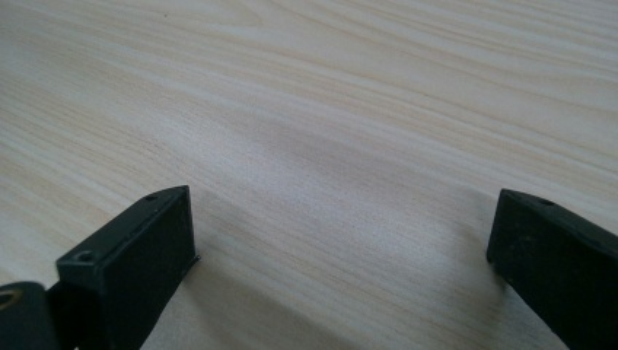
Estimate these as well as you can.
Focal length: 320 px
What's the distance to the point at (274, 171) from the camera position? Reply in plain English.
Seen from the camera, the point at (274, 171) lies at a depth of 0.11 meters.
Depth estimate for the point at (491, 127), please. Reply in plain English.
Along the camera's viewing axis, the point at (491, 127) is 0.12 meters out.
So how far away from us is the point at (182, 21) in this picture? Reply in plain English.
The camera is separated from the point at (182, 21) by 0.15 meters.
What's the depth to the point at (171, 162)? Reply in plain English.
The point at (171, 162) has a depth from the camera of 0.11 meters.
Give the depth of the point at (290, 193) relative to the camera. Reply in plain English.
In camera coordinates, the point at (290, 193) has a depth of 0.11 meters.
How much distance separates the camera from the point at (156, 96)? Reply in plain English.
Relative to the camera, the point at (156, 96) sits at a depth of 0.13 meters.
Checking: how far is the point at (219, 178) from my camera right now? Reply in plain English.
The point at (219, 178) appears at a camera distance of 0.11 meters.
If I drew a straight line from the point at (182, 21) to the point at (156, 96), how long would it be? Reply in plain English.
Measured point to point, the point at (182, 21) and the point at (156, 96) are 0.05 meters apart.
